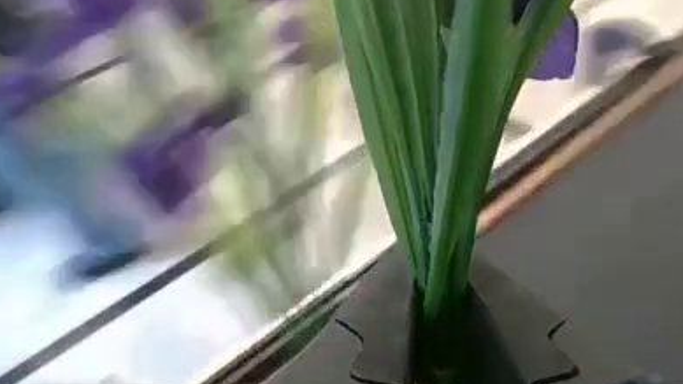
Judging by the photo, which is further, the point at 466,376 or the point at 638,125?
the point at 638,125

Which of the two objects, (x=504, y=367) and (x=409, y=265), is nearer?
(x=504, y=367)

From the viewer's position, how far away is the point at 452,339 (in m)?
0.089

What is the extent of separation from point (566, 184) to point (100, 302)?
1.940 metres

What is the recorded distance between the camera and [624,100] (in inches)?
22.16

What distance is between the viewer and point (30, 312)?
215.6cm

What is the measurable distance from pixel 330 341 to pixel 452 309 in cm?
2.7

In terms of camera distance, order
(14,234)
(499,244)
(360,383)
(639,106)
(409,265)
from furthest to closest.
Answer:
(14,234), (639,106), (499,244), (409,265), (360,383)

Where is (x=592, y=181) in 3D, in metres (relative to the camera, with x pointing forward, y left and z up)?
(0.496, -0.226, 0.009)

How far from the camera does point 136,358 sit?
5.932 ft

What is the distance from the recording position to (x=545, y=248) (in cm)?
45.4

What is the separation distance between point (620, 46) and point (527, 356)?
2.134 feet

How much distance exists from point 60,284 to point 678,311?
228.0 centimetres

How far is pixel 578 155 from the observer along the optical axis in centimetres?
52.7

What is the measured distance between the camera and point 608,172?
49.8cm

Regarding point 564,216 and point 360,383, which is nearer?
point 360,383

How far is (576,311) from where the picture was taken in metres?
0.401

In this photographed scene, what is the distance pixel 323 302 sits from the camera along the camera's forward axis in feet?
1.534

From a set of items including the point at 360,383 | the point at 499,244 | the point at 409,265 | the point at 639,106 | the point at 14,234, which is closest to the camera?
the point at 360,383

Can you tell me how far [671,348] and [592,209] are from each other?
5.61 inches

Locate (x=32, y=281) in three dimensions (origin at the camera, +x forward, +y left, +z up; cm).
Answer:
(230.8, 120.1, -34.9)

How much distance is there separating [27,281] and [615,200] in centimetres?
237.7

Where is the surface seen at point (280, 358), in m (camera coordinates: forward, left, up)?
(0.445, 0.046, -0.128)
